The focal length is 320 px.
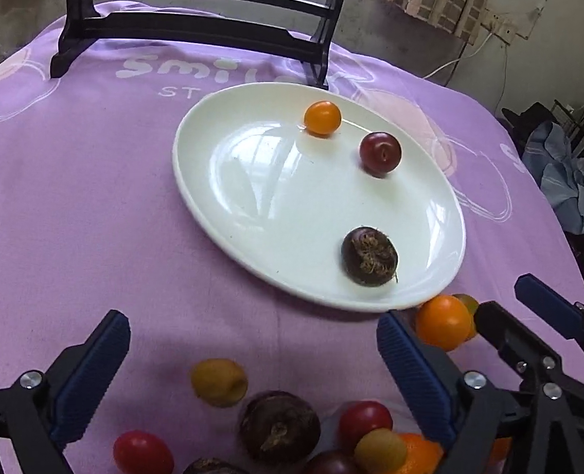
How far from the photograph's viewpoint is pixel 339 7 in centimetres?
31.7

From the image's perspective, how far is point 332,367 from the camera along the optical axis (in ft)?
0.602

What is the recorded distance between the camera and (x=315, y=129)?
11.93 inches

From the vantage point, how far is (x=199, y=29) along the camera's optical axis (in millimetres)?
334

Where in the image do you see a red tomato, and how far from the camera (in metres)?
(144, 456), 0.106 metres

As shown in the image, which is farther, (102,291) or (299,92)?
(299,92)

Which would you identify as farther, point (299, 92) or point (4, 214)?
point (299, 92)

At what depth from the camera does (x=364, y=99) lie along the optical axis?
38.9cm

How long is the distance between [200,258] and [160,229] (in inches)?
1.42

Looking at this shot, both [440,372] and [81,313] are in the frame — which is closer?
[440,372]

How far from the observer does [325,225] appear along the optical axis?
0.799ft

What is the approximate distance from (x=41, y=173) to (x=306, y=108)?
26.6 centimetres

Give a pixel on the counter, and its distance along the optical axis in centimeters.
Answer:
(25, 224), 16.5 centimeters

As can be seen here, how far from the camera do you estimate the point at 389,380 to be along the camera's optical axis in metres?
0.188

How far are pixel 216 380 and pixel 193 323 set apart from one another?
0.044 m

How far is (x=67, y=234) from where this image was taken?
6.88 inches

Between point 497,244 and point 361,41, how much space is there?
35.53 inches

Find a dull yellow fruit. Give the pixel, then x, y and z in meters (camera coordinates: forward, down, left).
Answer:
(217, 381), at (0.141, 0.071, 0.035)

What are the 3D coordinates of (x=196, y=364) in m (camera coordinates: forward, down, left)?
(0.160, 0.072, 0.052)

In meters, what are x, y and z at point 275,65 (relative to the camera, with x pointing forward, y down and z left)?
(0.386, -0.233, 0.018)
